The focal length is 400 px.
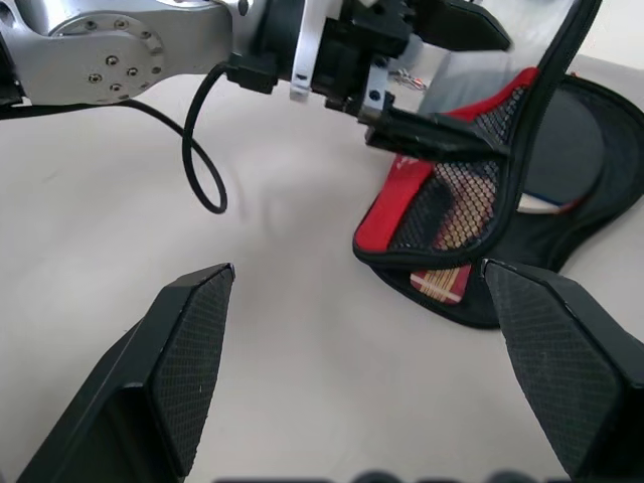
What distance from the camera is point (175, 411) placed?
2.62 inches

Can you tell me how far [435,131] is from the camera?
0.705ft

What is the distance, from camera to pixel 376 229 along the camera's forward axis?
0.270 meters

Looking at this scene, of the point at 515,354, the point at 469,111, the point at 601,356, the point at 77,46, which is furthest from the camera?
the point at 469,111

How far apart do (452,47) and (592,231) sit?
16.4cm

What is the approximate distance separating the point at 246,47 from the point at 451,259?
16.6 centimetres

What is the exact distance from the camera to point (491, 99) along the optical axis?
0.823 ft

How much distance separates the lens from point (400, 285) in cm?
25.6

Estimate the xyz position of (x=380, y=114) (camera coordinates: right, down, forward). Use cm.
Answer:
(3.2, -6.4, 20.1)

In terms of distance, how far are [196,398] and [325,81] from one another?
174 mm

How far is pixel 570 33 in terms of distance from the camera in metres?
0.195

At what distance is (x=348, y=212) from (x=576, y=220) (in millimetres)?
164

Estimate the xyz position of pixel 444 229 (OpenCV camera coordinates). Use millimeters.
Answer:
(83, -8, 259)

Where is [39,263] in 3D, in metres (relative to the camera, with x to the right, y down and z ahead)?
(-0.201, 0.016, 0.286)

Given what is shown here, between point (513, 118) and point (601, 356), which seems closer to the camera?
point (601, 356)

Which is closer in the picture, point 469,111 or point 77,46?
point 77,46

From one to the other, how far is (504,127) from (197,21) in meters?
0.178

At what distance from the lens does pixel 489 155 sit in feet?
0.741

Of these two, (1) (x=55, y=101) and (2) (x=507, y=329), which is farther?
(1) (x=55, y=101)

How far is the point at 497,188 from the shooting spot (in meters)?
0.234

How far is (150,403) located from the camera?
60 millimetres

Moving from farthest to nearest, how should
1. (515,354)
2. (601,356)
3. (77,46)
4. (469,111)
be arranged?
(469,111)
(77,46)
(515,354)
(601,356)

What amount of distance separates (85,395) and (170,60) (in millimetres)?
194
